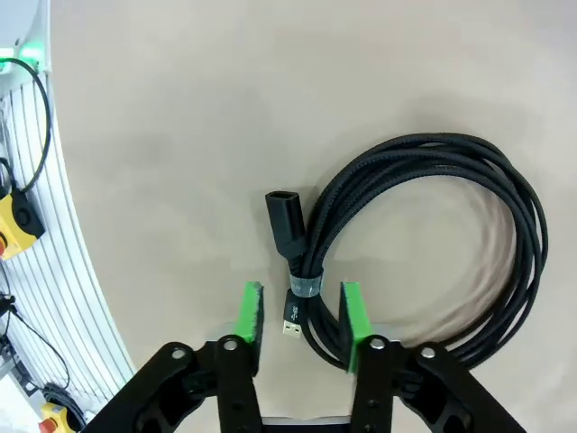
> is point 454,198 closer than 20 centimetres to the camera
Yes.
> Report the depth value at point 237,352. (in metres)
0.100
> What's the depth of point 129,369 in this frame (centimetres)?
47.0
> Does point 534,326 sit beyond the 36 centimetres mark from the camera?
No.
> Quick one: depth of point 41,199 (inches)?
14.5
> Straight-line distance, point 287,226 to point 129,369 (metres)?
0.483
